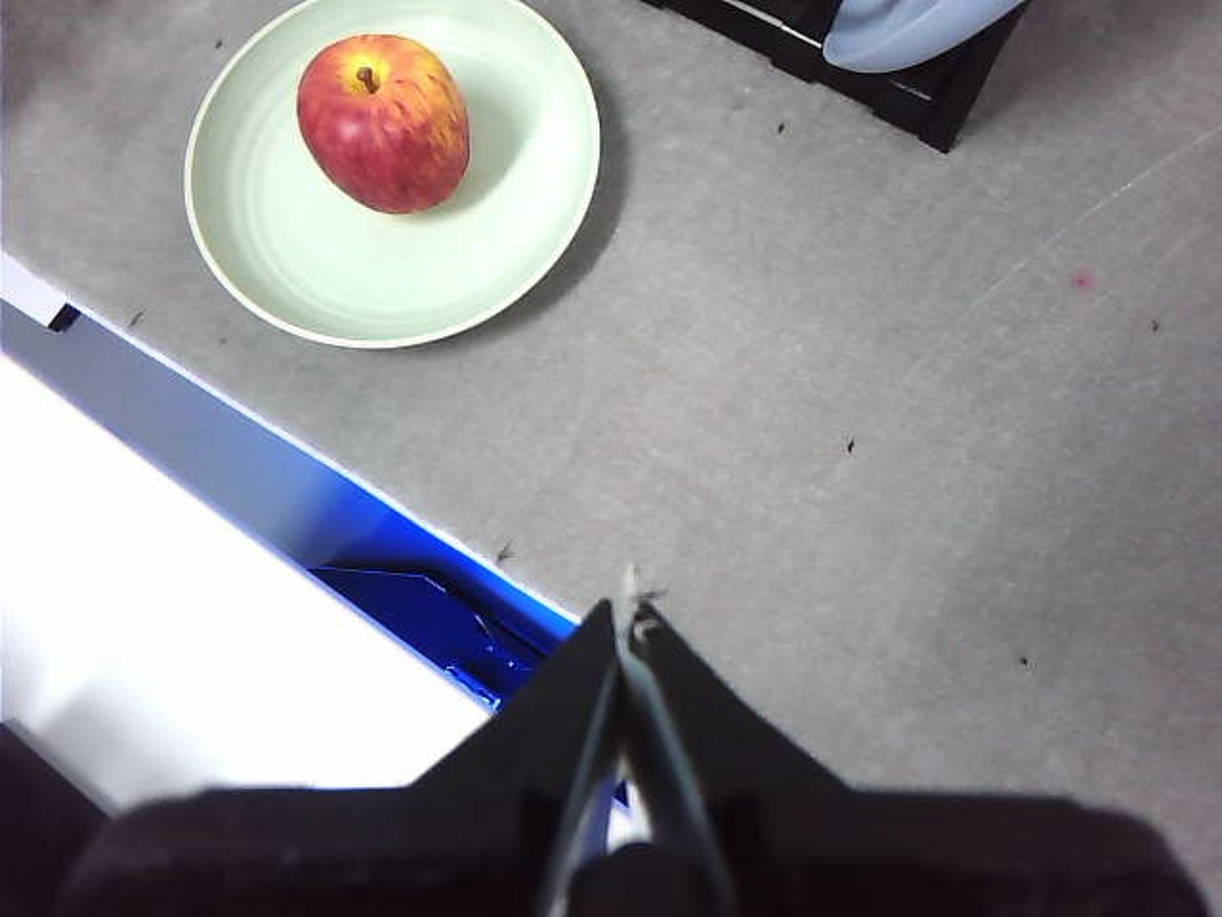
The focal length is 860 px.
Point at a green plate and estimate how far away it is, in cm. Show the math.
Pixel: (337, 272)
Edges: (186, 173), (594, 173)
Apparent size = 594 - 186 = 408 px
Actual size ≈ 19.4 cm
Depth = focal length * actual size / apparent size = 860 * 19.4 / 408 = 40.9 cm
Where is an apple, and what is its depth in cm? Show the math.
Pixel: (379, 100)
Edges: (315, 158), (457, 87)
Apparent size = sqrt((457 - 315)^2 + (158 - 87)^2) = 159 px
Actual size ≈ 6.9 cm
Depth = focal length * actual size / apparent size = 860 * 6.9 / 159 = 37.3 cm
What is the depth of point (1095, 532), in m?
0.370
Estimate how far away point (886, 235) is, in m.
0.408
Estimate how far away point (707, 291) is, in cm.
40.7
